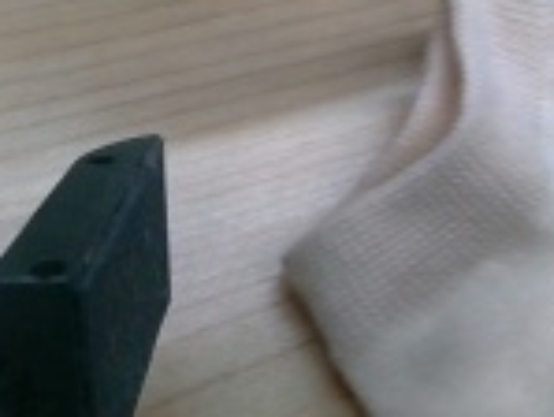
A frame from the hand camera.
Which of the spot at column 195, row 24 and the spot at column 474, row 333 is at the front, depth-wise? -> the spot at column 474, row 333
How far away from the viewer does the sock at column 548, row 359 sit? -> about 12.7 cm
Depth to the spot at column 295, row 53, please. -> about 15.4 cm
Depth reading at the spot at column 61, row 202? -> about 8.4 cm
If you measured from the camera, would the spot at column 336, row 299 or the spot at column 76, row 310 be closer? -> the spot at column 76, row 310
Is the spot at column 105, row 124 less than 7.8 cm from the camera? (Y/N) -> N
